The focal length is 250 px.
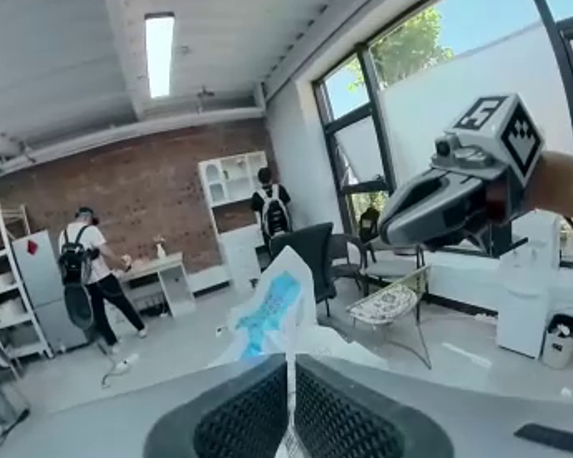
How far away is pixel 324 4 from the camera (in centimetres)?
227.9

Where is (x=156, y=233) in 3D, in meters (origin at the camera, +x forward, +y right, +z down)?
(4.033, -2.221, 0.067)

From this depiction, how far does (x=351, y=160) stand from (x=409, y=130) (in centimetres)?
110.8

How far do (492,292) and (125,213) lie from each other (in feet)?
16.27

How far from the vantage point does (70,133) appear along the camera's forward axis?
3276mm

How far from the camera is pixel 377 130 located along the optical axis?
2.90 metres

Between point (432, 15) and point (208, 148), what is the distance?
385.3 centimetres

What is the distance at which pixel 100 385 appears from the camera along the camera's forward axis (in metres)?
2.00

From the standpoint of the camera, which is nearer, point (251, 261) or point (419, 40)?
point (419, 40)

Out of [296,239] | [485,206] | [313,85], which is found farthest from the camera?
[313,85]

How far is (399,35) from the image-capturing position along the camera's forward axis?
2.25 meters

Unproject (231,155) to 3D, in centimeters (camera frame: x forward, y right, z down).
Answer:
(451.0, -101.8, -137.7)

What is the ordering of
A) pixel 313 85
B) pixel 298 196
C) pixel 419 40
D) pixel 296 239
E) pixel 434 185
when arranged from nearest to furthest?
1. pixel 434 185
2. pixel 296 239
3. pixel 419 40
4. pixel 313 85
5. pixel 298 196

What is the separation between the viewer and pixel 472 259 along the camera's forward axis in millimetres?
2037

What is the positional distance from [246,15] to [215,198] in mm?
2859

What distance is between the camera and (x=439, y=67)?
2.02 meters

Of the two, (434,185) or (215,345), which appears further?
(215,345)

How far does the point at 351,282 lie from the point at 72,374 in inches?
149.68

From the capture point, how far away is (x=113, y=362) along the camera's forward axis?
2.44 m

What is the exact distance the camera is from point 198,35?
93.32 inches

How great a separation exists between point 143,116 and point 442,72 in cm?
431.2

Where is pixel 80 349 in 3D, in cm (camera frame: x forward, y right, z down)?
(287.3, -303.4, 176.1)

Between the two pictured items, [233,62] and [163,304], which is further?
[163,304]
